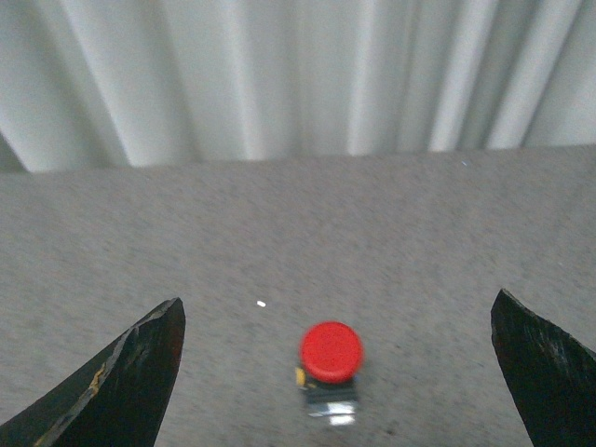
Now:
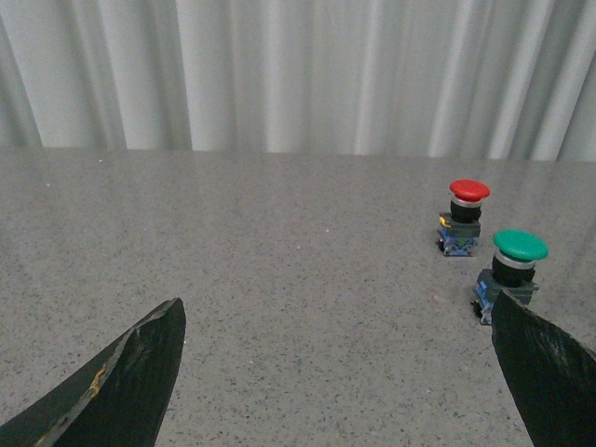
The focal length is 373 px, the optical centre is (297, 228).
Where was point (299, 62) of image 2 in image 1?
[136, 43]
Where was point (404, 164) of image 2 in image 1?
[309, 179]
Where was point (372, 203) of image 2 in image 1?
[239, 284]
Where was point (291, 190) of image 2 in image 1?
[132, 261]
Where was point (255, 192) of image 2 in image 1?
[78, 271]
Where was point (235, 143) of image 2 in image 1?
[84, 156]
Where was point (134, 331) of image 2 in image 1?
on the gripper
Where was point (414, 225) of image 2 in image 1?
[285, 339]
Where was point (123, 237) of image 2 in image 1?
out of view
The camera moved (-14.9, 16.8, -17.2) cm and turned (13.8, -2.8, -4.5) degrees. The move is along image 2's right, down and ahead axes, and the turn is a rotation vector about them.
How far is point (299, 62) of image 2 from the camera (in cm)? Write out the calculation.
Match in image 1: (136, 43)
Lens distortion: small
Corrected for the turn = (136, 43) rotated by (-13.8, 2.8, 4.5) degrees = (180, 137)
Disparity in x = 180 − 299 = -119 px
Pixels from centre = 180 − 297 = -117 px
Depth = (focal length × move right − pixels from centre × move ahead) ÷ disparity = (373 × (-14.9) − (-117) × (-17.2)) ÷ (-119) = (-5557.7 − 2012.4) ÷ (-119) = -7570.1 ÷ (-119) = 63.6 cm
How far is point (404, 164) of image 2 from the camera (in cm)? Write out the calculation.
Match in image 1: (309, 179)
Lens distortion: small
Corrected for the turn = (309, 179) rotated by (-13.8, 2.8, 4.5) degrees = (328, 271)
Disparity in y = 271 − 164 = 107 px
Pixels from centre = 271 − 228 = 43 px
Depth = (focal length × move down − pixels from centre × move ahead) ÷ disparity = (373 × 16.8 − 43 × (-17.2)) ÷ 107 = (6266.4 − (-739.6)) ÷ 107 = 7006 ÷ 107 = 65.5 cm
